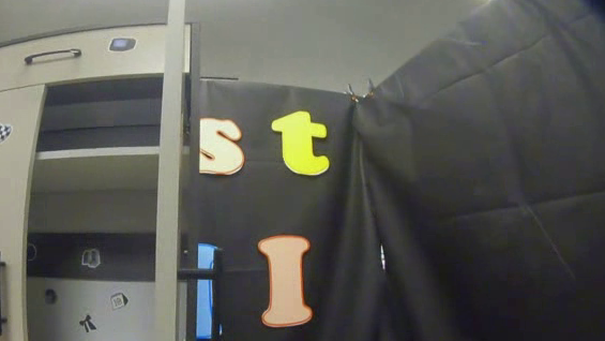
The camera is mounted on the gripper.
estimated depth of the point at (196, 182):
0.471 meters
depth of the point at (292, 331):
0.971 meters
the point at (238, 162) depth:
1.139 meters
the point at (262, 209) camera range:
1.094 meters
